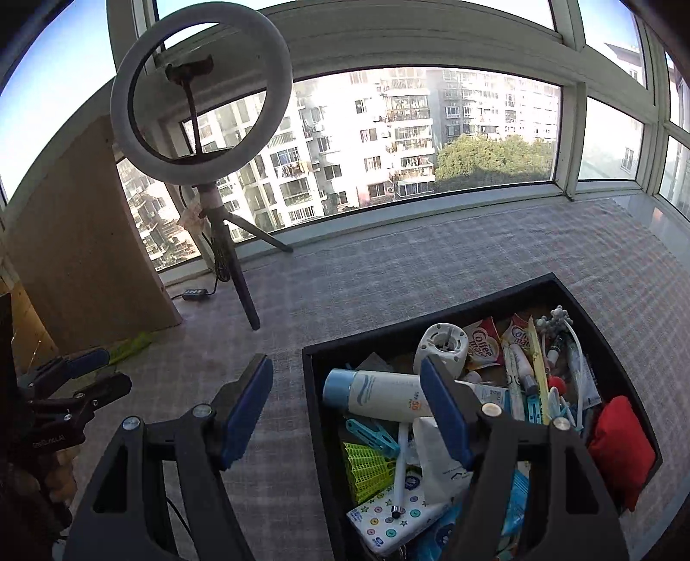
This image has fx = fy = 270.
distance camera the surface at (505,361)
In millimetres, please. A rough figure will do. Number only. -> 237
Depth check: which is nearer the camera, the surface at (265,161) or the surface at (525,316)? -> surface at (525,316)
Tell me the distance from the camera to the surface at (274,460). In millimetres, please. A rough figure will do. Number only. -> 236
